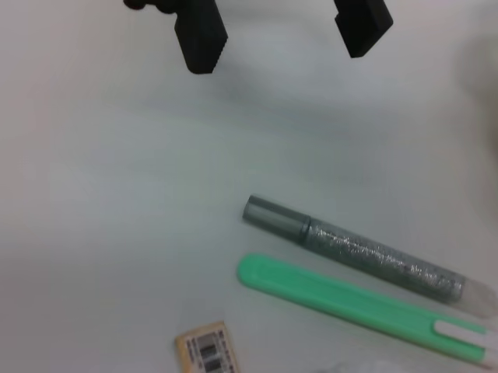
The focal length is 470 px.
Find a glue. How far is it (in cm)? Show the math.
Pixel: (359, 252)
Endpoints: (366, 272), (378, 242)
Apparent size = √((378 − 366)² + (272 − 242)²) = 32 px
Physical size ≈ 1.6 cm
Distance = focal length × physical size / apparent size = 470 × 1.6 / 32 = 23.5 cm
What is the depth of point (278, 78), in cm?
29.9
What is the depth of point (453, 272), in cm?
23.4
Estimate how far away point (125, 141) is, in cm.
25.8
